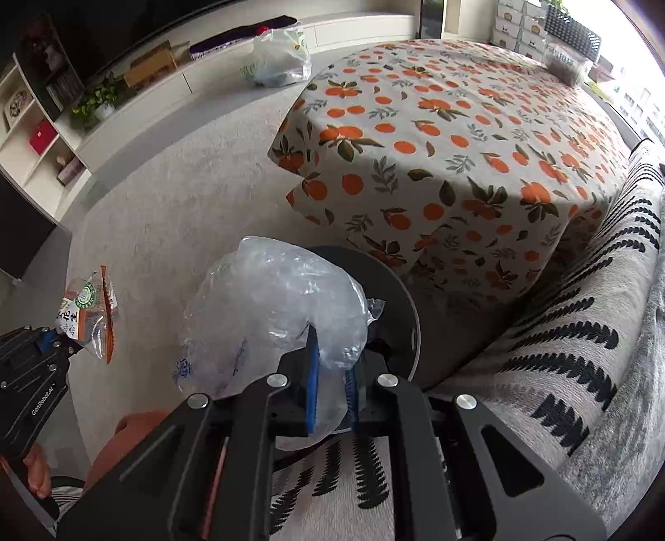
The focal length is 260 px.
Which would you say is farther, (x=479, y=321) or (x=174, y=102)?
(x=174, y=102)

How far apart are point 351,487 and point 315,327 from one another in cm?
17.9

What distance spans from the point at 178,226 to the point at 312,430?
0.864m

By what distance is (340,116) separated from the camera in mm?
250

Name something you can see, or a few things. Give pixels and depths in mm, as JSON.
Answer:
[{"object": "orange-print bench", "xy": [437, 137], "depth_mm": 225}]

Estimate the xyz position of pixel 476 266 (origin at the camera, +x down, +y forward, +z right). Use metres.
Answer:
(-0.002, 0.326, 0.206)

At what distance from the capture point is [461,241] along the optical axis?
0.291 m

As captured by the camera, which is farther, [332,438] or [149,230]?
[149,230]

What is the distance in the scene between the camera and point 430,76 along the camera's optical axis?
0.961ft

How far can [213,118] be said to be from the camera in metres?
1.013

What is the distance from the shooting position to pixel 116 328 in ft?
2.021

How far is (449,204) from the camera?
0.214m

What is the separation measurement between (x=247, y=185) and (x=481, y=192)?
2.409 ft

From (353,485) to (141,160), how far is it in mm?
1506

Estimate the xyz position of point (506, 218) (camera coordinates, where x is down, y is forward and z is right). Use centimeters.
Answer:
(-5.2, 21.7, 18.0)

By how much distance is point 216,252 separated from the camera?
67.6cm

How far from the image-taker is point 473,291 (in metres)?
0.377
